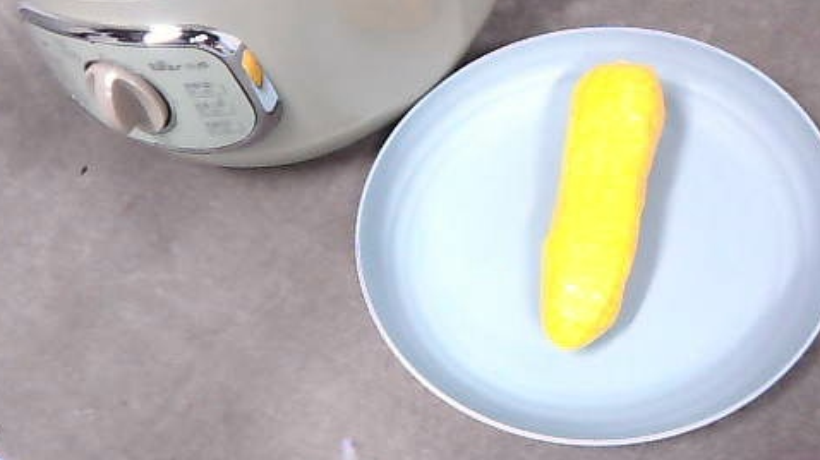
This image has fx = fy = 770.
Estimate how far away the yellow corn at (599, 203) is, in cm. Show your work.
Physical span ≈ 12.7 cm
Opposite edges: (572, 347), (627, 62)
Span in the image = sqrt((627 - 572)^2 + (347 - 62)^2) = 290 px
Distance from the camera = focal length * physical span / span in the image = 770 * 12.7 / 290 = 33.7 cm
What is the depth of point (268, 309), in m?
0.38
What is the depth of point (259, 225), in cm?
40.3
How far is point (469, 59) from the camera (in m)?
0.41
